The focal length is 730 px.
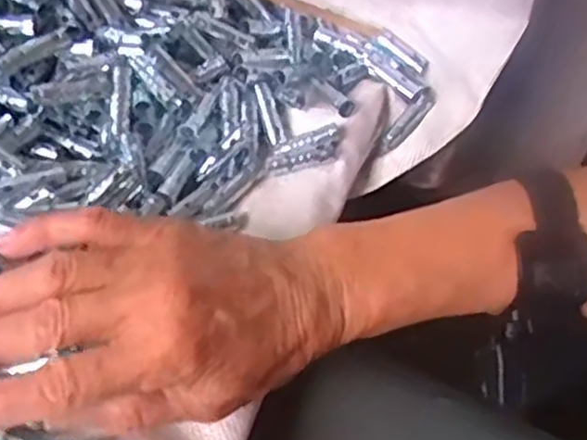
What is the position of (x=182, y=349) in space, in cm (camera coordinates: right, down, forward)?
(-4.2, 5.0, 29.0)

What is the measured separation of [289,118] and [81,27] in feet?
0.41

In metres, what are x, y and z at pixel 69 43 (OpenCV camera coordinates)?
(-0.121, -0.096, 0.405)

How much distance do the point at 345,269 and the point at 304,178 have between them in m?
0.10

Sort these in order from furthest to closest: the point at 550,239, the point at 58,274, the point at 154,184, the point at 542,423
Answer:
the point at 542,423
the point at 154,184
the point at 550,239
the point at 58,274

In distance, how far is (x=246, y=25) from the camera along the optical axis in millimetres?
447

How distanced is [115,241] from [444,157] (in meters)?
0.22

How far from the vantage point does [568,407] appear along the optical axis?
812 mm

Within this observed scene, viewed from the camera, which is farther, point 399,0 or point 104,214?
point 399,0

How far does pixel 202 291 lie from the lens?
0.30 m

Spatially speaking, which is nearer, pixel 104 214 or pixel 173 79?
pixel 104 214

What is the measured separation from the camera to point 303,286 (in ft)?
1.05

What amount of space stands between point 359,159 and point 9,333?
20.4 cm

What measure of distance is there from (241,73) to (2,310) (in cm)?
19.2

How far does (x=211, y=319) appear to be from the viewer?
0.30 m

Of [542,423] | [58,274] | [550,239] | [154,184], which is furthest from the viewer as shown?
[542,423]

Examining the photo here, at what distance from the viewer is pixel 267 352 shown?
30.7 cm

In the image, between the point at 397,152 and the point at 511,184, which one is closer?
the point at 511,184

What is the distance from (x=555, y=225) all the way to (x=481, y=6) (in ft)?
0.49

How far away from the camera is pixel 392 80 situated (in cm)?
44.2

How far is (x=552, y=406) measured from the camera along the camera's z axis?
815mm

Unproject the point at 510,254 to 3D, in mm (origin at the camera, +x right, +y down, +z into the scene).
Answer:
(102, 16, 335)

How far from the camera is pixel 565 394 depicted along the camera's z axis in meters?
0.81
